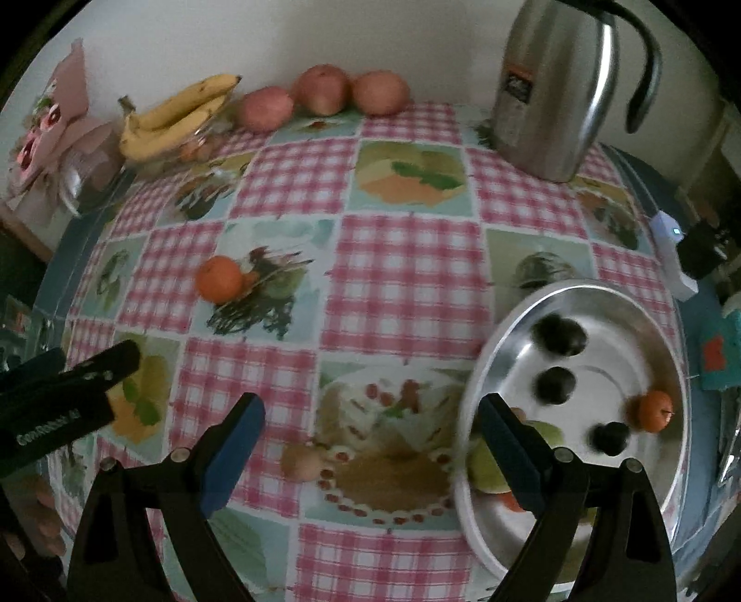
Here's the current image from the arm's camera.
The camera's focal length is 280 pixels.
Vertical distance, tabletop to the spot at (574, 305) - 2.0 cm
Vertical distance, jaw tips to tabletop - 5.6 cm
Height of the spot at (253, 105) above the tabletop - 4.7 cm
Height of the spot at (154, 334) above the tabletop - 0.0 cm
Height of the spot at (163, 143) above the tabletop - 5.7 cm
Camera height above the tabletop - 19.0 cm
